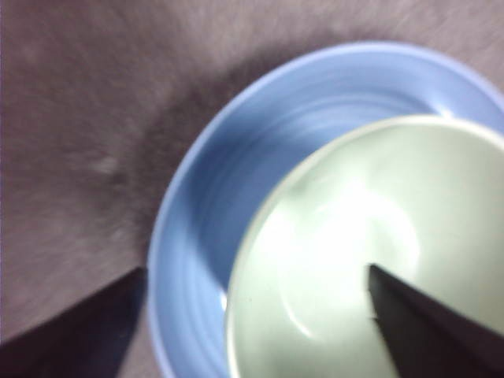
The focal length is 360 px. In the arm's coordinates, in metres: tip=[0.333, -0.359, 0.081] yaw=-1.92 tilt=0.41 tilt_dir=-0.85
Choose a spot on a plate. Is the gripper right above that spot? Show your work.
Plate: pixel (340, 88)
Where the gripper would land: (246, 259)
Gap right in the picture ≈ 0.044 m
Gap up in the picture ≈ 0.076 m
Picture right, in the arm's axes = (cos(yaw), sin(yaw)) = (cos(-1.92), sin(-1.92)) = (-0.342, -0.940)
Picture up, in the arm's axes = (-sin(yaw), cos(yaw)) = (0.940, -0.342)
Move = gap right × picture right + gap up × picture up = 0.044 × (-0.342, -0.940) + 0.076 × (0.940, -0.342) = (0.056, -0.067) m
New position = tip + move = (0.333, -0.359) + (0.056, -0.067) = (0.389, -0.426) m
Length of the move = √(0.056² + (-0.067)²) = 0.087 m
Lined up (within 0.02 m)? 0.087 ≥ 0.02, so no
